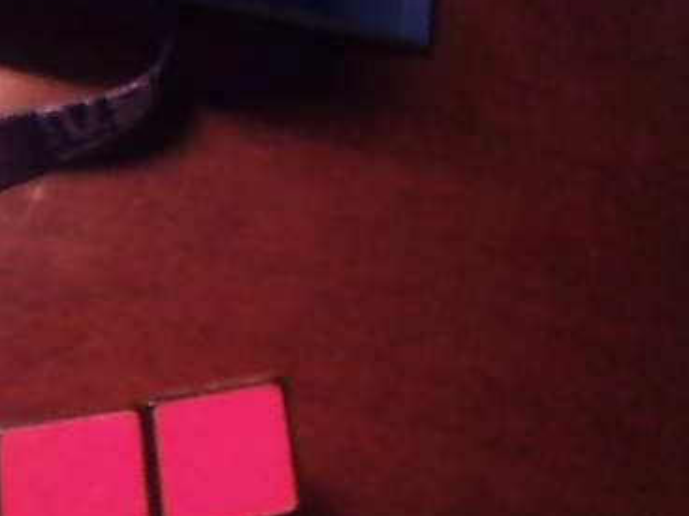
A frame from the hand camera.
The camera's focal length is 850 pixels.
Between point (450, 298) and point (665, 29), the nearer to the camera turns out to be point (450, 298).
Point (535, 469) has a depth from the camera of 18.7 cm.
The picture puts point (206, 113) at a depth of 18.9 cm.
